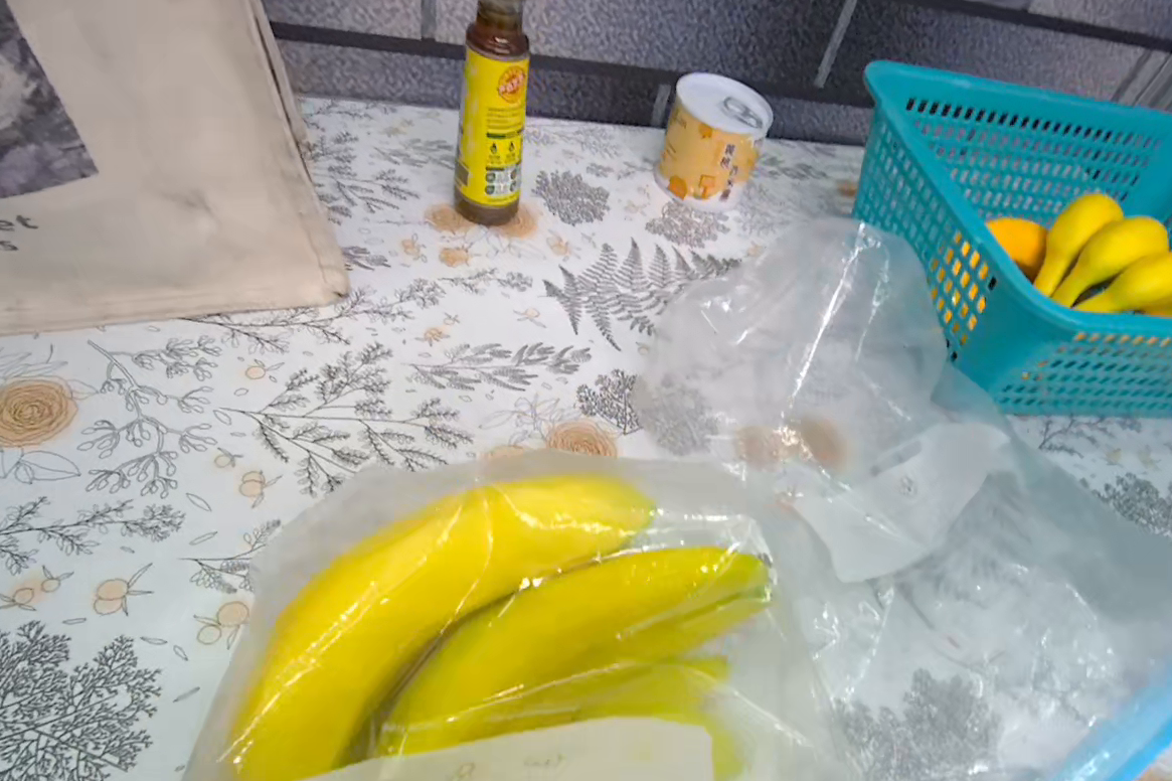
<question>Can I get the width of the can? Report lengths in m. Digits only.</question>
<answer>0.068</answer>
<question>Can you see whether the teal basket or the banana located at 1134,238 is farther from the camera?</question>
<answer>teal basket</answer>
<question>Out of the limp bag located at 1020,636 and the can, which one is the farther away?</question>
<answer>can</answer>
